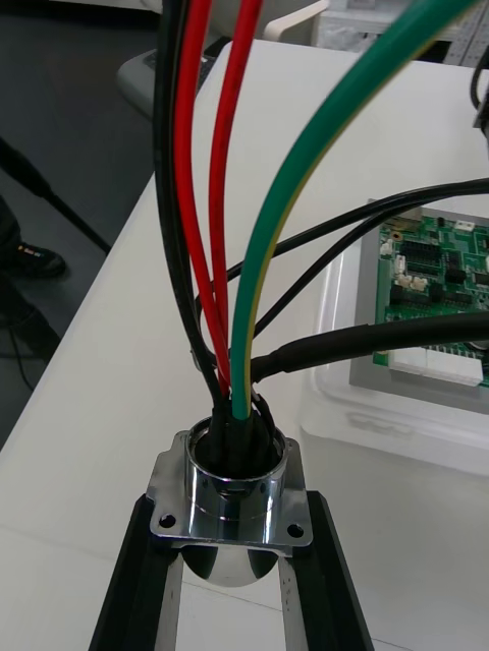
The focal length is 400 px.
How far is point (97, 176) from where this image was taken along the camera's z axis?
5.207ft

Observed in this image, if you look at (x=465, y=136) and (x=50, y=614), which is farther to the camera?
(x=465, y=136)

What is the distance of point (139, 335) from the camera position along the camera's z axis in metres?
0.423

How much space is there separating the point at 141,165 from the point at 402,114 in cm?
123.2

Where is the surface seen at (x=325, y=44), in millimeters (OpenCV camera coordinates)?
(471, -1565, 2204)

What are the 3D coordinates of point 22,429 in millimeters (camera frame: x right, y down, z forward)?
(-203, 99, 368)

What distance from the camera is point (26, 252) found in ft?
4.219

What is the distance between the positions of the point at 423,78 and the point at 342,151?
0.910 feet

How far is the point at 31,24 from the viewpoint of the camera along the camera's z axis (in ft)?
7.691

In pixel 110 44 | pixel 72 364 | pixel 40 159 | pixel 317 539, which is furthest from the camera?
pixel 110 44

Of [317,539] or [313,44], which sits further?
[313,44]

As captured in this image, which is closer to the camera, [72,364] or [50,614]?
[50,614]

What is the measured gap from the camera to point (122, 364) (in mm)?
405

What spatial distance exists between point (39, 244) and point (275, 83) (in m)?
1.028

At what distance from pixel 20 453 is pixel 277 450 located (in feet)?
1.108

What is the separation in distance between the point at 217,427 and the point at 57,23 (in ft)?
10.175

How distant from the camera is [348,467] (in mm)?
348

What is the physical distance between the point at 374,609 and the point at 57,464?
28.2 centimetres

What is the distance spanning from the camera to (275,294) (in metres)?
0.452

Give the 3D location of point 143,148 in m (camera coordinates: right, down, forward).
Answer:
(-0.417, -0.753, 1.696)

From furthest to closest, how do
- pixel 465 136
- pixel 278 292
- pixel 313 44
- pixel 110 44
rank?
pixel 110 44
pixel 313 44
pixel 465 136
pixel 278 292

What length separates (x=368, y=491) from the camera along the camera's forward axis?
0.337m

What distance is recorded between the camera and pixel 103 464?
1.154 ft
